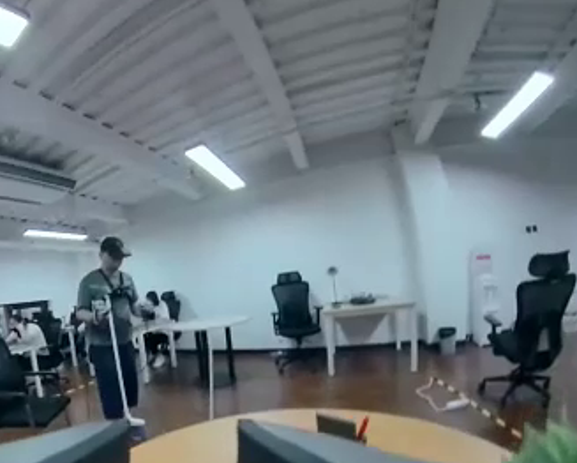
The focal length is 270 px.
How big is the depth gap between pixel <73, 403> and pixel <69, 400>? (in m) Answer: 0.67
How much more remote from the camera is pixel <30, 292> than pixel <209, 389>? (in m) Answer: 0.91
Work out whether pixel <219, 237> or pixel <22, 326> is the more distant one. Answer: pixel <219, 237>
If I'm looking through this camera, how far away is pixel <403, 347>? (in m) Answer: 3.67
